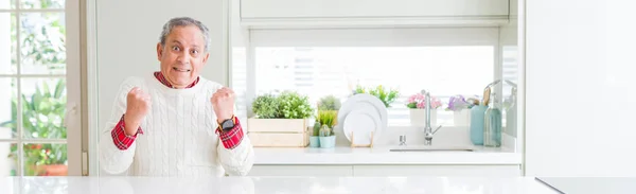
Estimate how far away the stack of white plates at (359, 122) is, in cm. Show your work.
Endpoints: (362, 93), (362, 145)
True span ≈ 26.1 cm
Span in the image = 145 - 93 = 52 px
Focal length ≈ 670 px
Distance from the camera = focal length * true span / span in the image = 670 * 26.1 / 52 = 336.3 cm
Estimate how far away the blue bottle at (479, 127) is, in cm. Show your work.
Endpoints: (479, 104), (475, 145)
True span ≈ 20.9 cm
Span in the image = sqrt((479 - 475)^2 + (145 - 104)^2) = 41 px
Distance from the camera = focal length * true span / span in the image = 670 * 20.9 / 41 = 341.5 cm
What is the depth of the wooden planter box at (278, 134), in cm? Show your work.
Endpoints: (247, 132), (310, 132)
True span ≈ 30.1 cm
Span in the image = 310 - 247 = 63 px
Distance from the camera = focal length * true span / span in the image = 670 * 30.1 / 63 = 320.1 cm
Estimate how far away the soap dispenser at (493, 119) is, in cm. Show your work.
Endpoints: (490, 92), (489, 146)
True span ≈ 26.9 cm
Span in the image = sqrt((490 - 489)^2 + (146 - 92)^2) = 54 px
Distance from the camera = focal length * true span / span in the image = 670 * 26.9 / 54 = 333.8 cm
